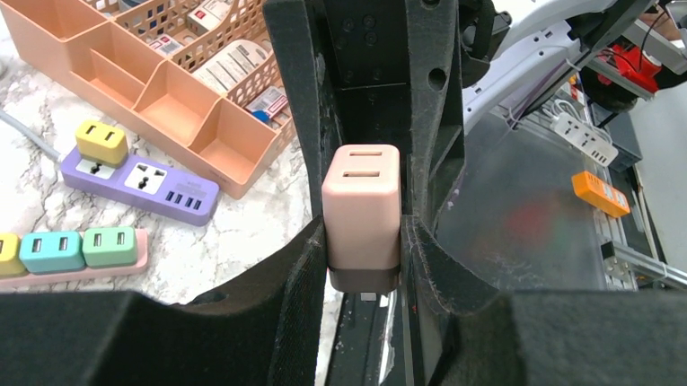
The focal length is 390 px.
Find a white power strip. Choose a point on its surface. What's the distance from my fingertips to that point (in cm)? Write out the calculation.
Where the fingertips would meet: pixel (365, 224), depth ≈ 14.9 cm
White power strip: pixel (567, 126), depth ≈ 91.3 cm
Ahead = object depth - fingertip depth = 91.3 - 14.9 = 76.4 cm
Right of the fingertips ≈ 43.8 cm
Down from the fingertips ≈ -13.5 cm
Distance = √(ahead² + right² + down²) = √(76.4² + 43.8² + (-13.5)²) = 89.1 cm
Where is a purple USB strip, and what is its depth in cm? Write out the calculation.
Location: (146, 184)
Edge pixels: (132, 206), (147, 159)
Size in pixels = √((147 - 132)² + (206 - 159)²) = 49 px
Actual size ≈ 5.7 cm
Depth = focal length × actual size / size in pixels = 390 × 5.7 / 49 = 45.4 cm
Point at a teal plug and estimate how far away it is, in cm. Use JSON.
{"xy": [110, 246], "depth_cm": 35.8}
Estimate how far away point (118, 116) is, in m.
0.484
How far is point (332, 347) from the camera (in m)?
0.470
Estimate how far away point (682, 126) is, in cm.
247.1
